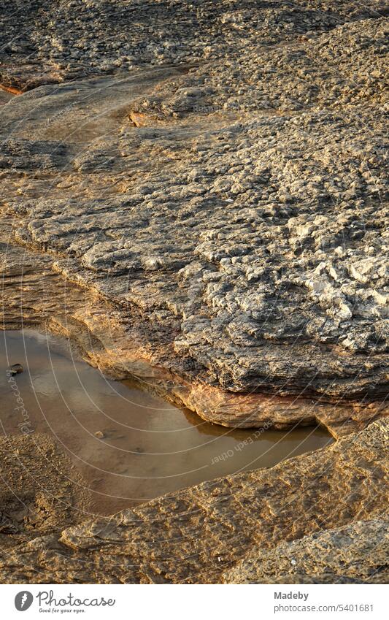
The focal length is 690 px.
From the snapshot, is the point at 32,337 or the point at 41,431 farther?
the point at 32,337

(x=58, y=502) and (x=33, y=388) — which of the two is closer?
(x=58, y=502)

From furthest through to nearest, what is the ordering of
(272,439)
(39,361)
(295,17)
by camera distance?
1. (295,17)
2. (39,361)
3. (272,439)

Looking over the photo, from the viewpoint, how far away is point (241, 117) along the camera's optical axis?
43.2 ft

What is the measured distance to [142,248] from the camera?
9641mm

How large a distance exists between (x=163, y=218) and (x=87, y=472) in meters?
4.44

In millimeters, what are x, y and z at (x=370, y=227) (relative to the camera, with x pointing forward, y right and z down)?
(9516, 2411, -1131)

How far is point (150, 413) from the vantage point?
7848 mm

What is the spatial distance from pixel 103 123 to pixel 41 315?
5.76 metres

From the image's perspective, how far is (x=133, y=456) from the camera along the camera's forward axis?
7.23 meters

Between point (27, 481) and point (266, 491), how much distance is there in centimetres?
240

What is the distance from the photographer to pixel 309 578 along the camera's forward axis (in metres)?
5.18

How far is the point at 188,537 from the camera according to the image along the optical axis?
595 centimetres

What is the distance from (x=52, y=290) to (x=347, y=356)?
13.7ft

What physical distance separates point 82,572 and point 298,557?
5.72ft

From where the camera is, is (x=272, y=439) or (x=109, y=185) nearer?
(x=272, y=439)

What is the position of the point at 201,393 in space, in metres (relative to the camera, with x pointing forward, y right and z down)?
(7.84, 0.08, 0.94)

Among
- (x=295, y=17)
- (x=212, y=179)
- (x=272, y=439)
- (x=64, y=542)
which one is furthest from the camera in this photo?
(x=295, y=17)

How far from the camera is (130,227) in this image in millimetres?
10133

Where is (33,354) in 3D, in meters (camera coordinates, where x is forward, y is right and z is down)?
(8.88, -2.05, 0.57)

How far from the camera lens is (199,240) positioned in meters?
9.74

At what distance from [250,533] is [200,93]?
10318mm

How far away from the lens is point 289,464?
6.73 metres
